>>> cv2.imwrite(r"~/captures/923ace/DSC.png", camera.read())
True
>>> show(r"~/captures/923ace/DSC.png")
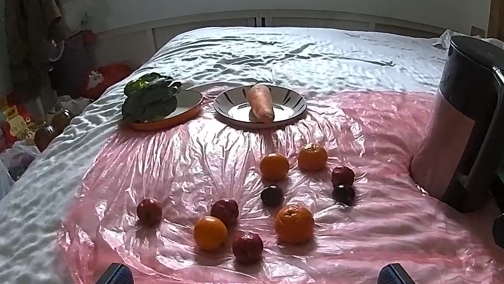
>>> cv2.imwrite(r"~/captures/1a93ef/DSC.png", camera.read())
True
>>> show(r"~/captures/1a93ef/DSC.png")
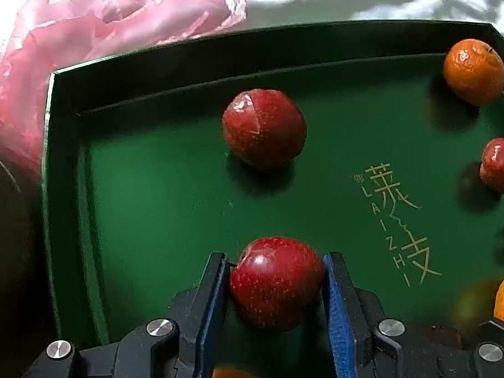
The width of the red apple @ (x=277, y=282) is 2.8 cm.
